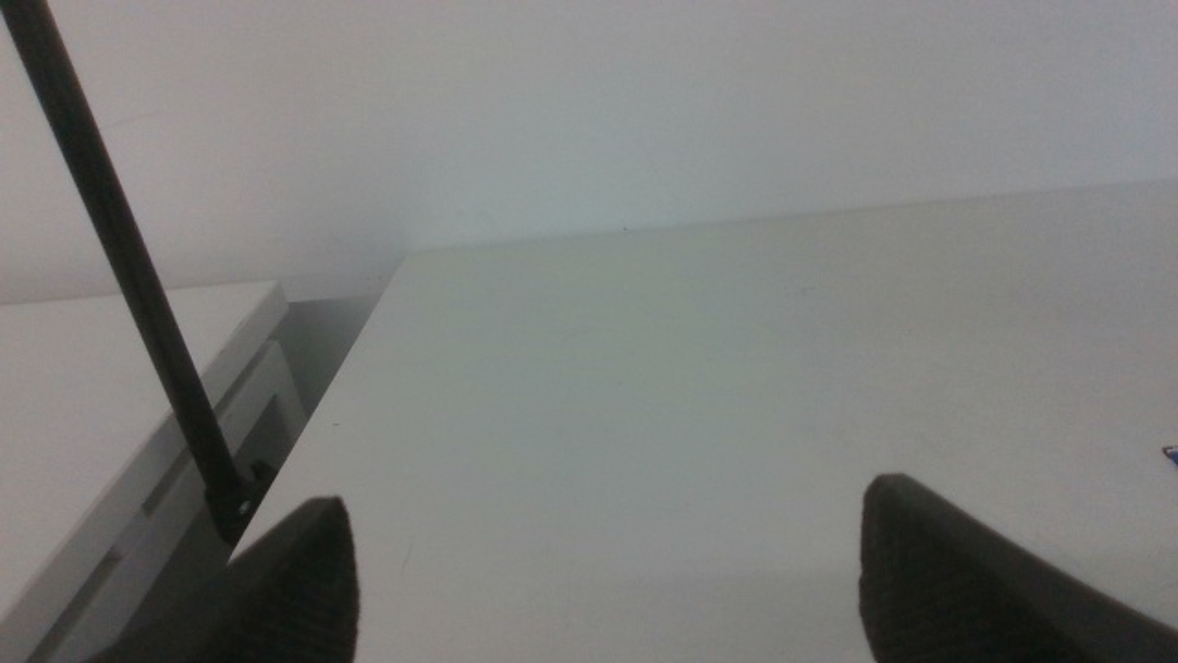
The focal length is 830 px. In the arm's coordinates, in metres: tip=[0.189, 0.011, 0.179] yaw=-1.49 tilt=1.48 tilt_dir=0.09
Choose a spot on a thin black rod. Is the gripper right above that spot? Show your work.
Thin black rod: pixel (129, 277)
Going straight down, the gripper lands: below the picture
Offset right in the picture ≈ -0.241 m
Offset up in the picture ≈ 0.299 m
Picture right, in the arm's axes = (cos(yaw), sin(yaw)) = (cos(-1.49), sin(-1.49)) = (0.081, -0.997)
Picture up, in the arm's axes = (-sin(yaw), cos(yaw)) = (0.997, 0.081)
Move = offset right × picture right + offset up × picture up = -0.241 × (0.081, -0.997) + 0.299 × (0.997, 0.081) = (0.279, 0.264) m
Goal = tip + move = (0.189, 0.011) + (0.279, 0.264) = (0.468, 0.275) m
Length of the move = √(0.279² + 0.264²) = 0.384 m
Lined up (within 0.02 m)? 0.384 ≥ 0.02, so no
